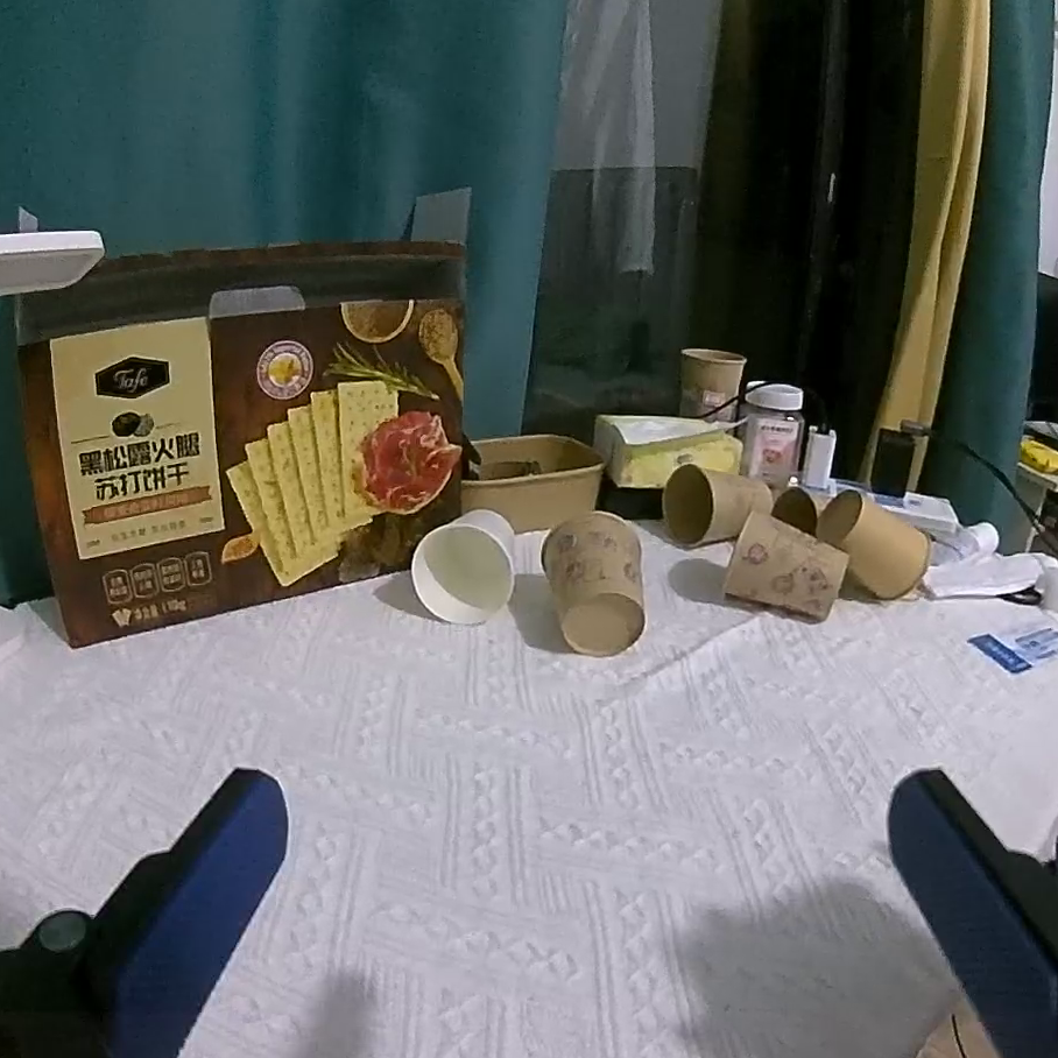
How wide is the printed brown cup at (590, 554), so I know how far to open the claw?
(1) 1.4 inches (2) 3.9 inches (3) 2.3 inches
3
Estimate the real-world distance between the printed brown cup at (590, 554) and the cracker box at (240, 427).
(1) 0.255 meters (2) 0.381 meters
1
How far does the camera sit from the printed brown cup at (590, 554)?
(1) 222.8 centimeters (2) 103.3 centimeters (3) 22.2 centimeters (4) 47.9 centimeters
4
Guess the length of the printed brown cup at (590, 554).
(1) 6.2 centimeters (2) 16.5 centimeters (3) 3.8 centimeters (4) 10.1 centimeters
4
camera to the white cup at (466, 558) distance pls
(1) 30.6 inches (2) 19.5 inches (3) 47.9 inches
2
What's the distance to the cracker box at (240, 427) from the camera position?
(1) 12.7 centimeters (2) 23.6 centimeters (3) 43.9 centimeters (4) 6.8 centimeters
3
